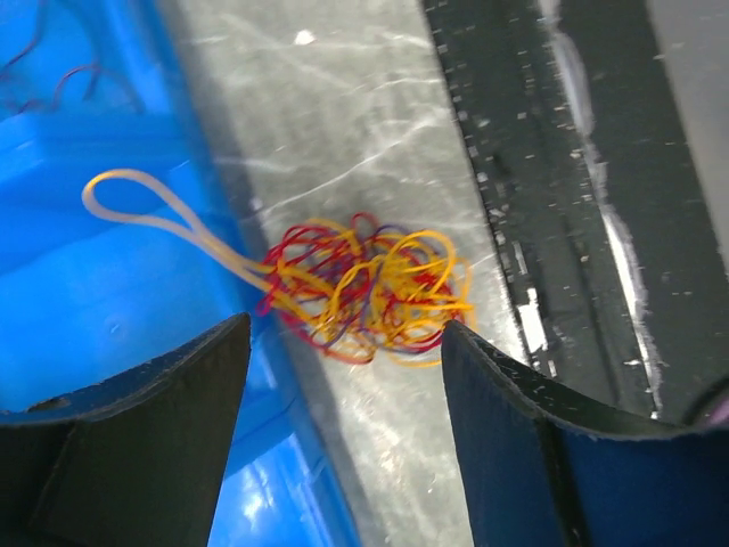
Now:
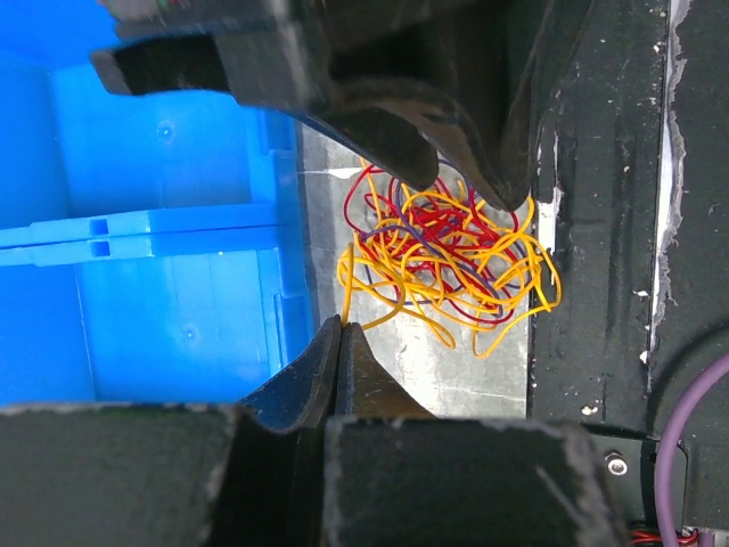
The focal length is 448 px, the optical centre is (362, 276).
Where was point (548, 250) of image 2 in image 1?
[540, 347]
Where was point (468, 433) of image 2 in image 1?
on the gripper
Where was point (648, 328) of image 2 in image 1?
[649, 392]
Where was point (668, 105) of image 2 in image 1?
[600, 200]
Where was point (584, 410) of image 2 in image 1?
hidden
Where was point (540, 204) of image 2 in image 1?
[520, 307]
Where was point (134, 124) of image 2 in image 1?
[76, 328]
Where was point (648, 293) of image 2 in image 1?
[639, 361]
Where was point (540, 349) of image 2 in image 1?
hidden
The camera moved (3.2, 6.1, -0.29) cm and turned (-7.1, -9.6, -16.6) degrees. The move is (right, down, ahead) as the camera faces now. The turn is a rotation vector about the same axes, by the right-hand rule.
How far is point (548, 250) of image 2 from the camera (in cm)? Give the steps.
Match in image 1: (540, 347)
Lens distortion: small
Without the rotation = (540, 347) rotated by (7.1, 9.6, 16.6) degrees = (606, 357)
Disparity in y = 357 - 250 = 107 px
Pixels from centre = 357 - 276 = 81 px
Depth = (focal length · move down - pixels from centre · move ahead) / disparity = (448 · 6.1 - 81 · (-0.29)) / 107 = (2732.8 - (-23.49)) / 107 = 2756.29 / 107 = 25.8 cm
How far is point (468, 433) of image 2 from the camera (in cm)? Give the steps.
Match in image 1: it moves with the camera, so can't triangulate
Depth by eye ≈ 3.3 cm
